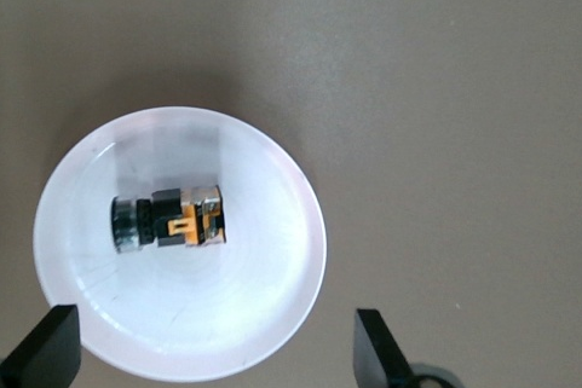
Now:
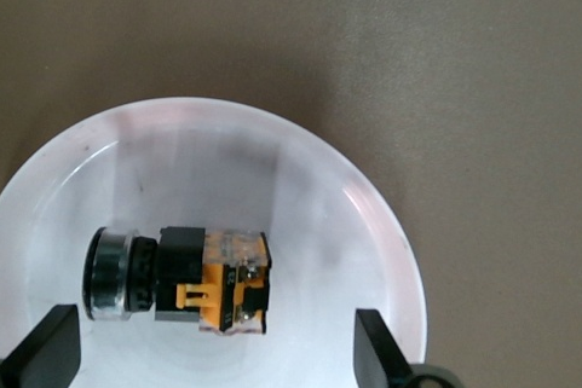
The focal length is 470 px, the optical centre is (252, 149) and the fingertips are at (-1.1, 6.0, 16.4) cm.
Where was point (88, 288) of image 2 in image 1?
[115, 233]
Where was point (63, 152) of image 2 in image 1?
[80, 155]
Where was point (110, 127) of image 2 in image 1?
[108, 134]
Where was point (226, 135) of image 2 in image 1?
[183, 127]
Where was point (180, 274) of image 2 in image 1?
[169, 215]
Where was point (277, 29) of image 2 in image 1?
[204, 55]
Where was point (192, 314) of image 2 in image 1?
[180, 238]
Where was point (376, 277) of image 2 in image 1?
[291, 200]
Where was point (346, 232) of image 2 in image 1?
[268, 175]
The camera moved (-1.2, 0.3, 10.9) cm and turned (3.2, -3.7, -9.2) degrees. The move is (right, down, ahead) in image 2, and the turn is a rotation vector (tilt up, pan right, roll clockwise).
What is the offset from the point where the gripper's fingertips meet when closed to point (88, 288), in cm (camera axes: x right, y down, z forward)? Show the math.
In image 1: (115, 233)
Lens distortion: small
With the camera's turn undone = (115, 233) rotated by (-3.2, 3.7, 9.2) degrees = (132, 238)
Parallax in y = 238 - 288 = -50 px
Pixels from centre = 238 - 149 = 89 px
Depth = (focal length · move down - pixels from centre · move ahead) / parallax = (470 · 0.3 - 89 · 10.9) / (-50) = (141 - 970.1) / (-50) = -829.1 / (-50) = 16.6 cm
Right of the camera = (x - centre x) · depth / focal length = (88 - 252) · 16.6 / 470 = -5.8 cm
Down from the camera = (y - centre y) · depth / focal length = (288 - 149) · 16.6 / 470 = 4.9 cm
From the fingertips = (right, down, depth) - fingertips = (-5.8, 4.9, 16.6) - (-1.1, 6.0, 16.4) = (-4.7, -1.1, 0.2) cm
Between the fingers? maybe
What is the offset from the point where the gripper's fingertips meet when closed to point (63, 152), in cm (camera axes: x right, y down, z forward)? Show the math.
In image 1: (80, 155)
Lens distortion: small
With the camera's turn undone = (80, 155) rotated by (-3.2, 3.7, 9.2) degrees = (113, 156)
Parallax in x = 113 - 63 = 50 px
Pixels from centre = 113 - 252 = -139 px
Depth = (focal length · move right - pixels from centre · move ahead) / parallax = (470 · (-1.2) - (-139) · 10.9) / 50 = (-564 - (-1515.1)) / 50 = 951.1 / 50 = 19.0 cm
Right of the camera = (x - centre x) · depth / focal length = (63 - 252) · 19.0 / 470 = -7.6 cm
Down from the camera = (y - centre y) · depth / focal length = (152 - 149) · 19.0 / 470 = 0.1 cm
From the fingertips = (right, down, depth) - fingertips = (-7.6, 0.1, 19.0) - (-1.1, 6.0, 16.4) = (-6.5, -5.9, 2.6) cm
Between the fingers? no
